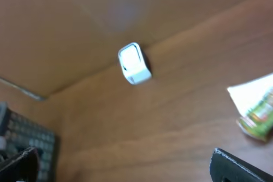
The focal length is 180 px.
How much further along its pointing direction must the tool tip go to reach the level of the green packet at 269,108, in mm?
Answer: 232 millimetres.
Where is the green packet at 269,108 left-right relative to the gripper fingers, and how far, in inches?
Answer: 11.3 inches right.
